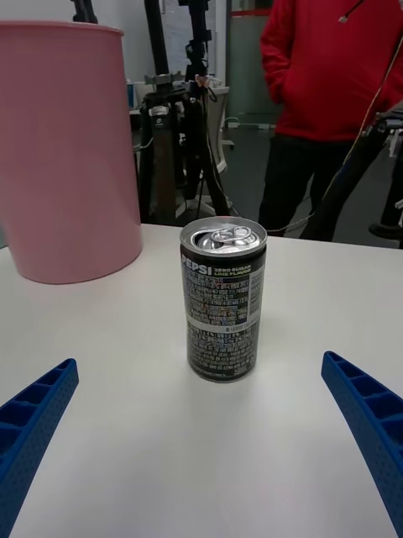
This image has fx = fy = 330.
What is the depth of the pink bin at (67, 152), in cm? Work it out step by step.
True span ≈ 22.4 cm
Edge pixels: (71, 22), (71, 283)
Apparent span = 283 - 22 = 261 px
Distance from the camera = focal length · true span / apparent span = 330 · 22.4 / 261 = 28.3 cm
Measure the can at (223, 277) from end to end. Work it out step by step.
True span ≈ 11.3 cm
Edge pixels: (223, 217), (223, 382)
Apparent span = 382 - 217 = 165 px
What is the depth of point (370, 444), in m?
0.102
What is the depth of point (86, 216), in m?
0.313
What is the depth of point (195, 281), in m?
0.191
